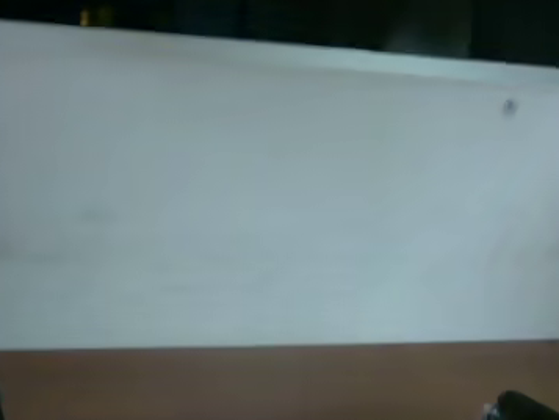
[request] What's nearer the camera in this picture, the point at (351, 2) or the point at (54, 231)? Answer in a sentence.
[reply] Pretty sure it's the point at (54, 231).
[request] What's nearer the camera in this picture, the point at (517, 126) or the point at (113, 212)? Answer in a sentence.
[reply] Pretty sure it's the point at (113, 212).
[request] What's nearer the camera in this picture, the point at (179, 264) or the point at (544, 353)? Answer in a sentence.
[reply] Pretty sure it's the point at (179, 264).
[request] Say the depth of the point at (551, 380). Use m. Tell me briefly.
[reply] Looks like 0.648 m.
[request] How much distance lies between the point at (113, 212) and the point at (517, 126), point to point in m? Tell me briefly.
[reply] About 0.536 m, straight-line.
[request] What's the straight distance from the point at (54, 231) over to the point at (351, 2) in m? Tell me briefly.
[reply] Looks like 0.471 m.
